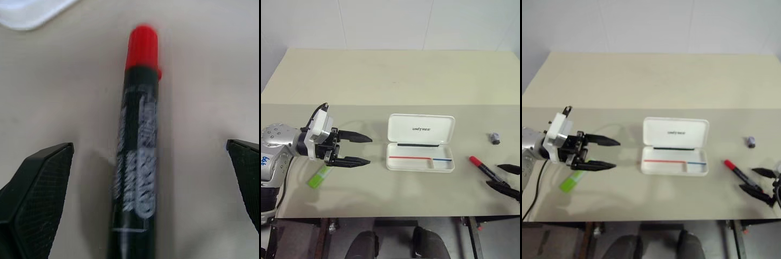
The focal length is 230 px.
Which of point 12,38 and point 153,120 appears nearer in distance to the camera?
point 153,120

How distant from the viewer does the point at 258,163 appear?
0.251ft

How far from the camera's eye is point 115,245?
0.08 meters

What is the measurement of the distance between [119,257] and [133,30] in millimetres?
105

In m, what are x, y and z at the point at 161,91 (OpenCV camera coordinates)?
(0.016, -0.019, 0.116)

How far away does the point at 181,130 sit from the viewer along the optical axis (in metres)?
0.11

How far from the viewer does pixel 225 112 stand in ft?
0.36

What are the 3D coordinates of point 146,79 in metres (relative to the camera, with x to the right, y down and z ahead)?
(0.008, -0.022, 0.100)

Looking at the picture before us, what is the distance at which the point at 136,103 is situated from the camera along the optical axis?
9.4cm

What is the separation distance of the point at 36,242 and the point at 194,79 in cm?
9.7

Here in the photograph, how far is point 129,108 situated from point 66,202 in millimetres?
48

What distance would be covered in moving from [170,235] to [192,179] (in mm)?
25

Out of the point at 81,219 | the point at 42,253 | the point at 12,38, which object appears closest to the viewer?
the point at 42,253

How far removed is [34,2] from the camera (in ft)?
0.44

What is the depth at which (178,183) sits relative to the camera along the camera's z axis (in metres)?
0.10

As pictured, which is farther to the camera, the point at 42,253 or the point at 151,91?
the point at 151,91

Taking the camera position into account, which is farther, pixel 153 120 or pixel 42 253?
pixel 153 120

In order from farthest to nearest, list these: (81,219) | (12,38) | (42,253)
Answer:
(12,38)
(81,219)
(42,253)

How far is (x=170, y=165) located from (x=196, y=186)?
0.01 m

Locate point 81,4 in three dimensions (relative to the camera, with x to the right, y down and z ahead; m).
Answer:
(-0.030, -0.078, 0.140)

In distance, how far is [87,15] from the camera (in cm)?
13.8

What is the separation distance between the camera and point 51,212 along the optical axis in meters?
0.07

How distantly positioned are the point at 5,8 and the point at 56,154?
0.11m
